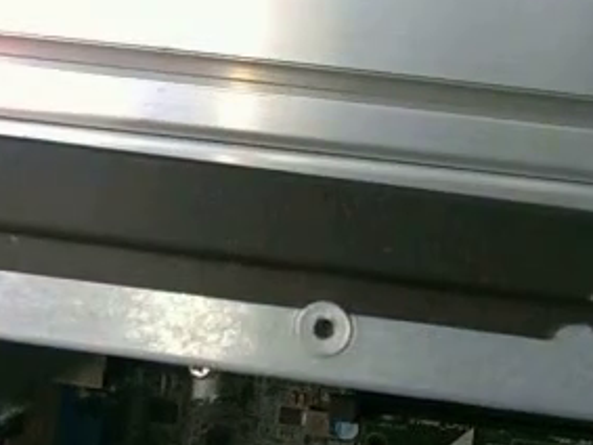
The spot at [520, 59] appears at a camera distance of 24.2 cm.
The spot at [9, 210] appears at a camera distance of 7.9 cm.
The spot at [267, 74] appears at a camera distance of 25.3 cm.
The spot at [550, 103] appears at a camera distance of 24.3 cm.
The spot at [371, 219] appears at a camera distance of 7.3 cm.
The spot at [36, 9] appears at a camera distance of 25.2 cm.
